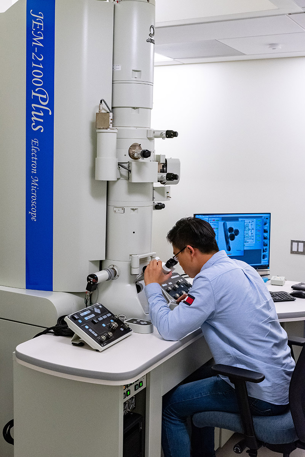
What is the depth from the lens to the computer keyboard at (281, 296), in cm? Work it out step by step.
Edges: (272, 298), (295, 297)
True span parallel to the image plane ≈ 13.1 cm
Span in pixels = sqrt((295 - 272)^2 + (298 - 297)^2) = 23 px
Focal length ≈ 460 px
Depth = focal length * true span / span in pixels = 460 * 13.1 / 23 = 262.0 cm
